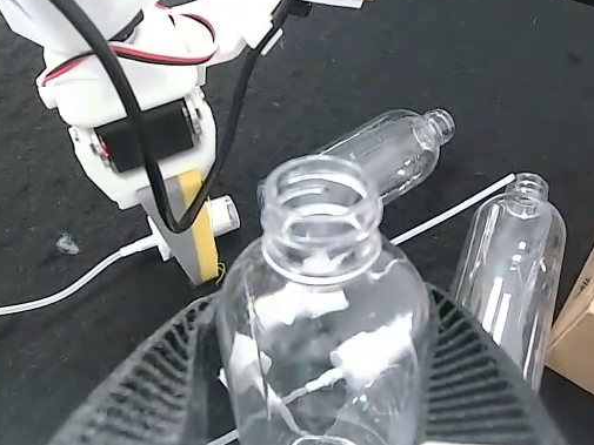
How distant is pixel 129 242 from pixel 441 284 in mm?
157

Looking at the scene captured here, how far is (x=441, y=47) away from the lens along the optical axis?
36.4 centimetres

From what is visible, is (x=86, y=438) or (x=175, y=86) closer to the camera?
(x=86, y=438)

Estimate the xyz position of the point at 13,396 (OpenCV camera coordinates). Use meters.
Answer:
(-0.121, 0.074, 0.229)

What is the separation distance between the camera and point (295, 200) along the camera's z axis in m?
0.10

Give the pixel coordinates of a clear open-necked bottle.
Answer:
(322,335)

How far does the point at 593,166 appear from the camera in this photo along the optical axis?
0.30m

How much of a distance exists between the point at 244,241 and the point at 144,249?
0.05 meters

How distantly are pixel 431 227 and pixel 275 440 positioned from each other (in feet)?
0.60

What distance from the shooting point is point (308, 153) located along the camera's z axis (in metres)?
0.31

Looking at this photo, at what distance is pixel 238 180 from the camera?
29.6 centimetres

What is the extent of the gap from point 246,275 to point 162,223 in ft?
0.37

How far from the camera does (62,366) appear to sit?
23.5 centimetres

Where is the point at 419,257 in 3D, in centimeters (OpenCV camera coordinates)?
(6.1, 1.8, 26.7)

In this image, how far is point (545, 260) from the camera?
9.58 inches

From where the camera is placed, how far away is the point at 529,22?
14.94 inches

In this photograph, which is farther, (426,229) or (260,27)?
(426,229)

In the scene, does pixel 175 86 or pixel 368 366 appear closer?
pixel 368 366
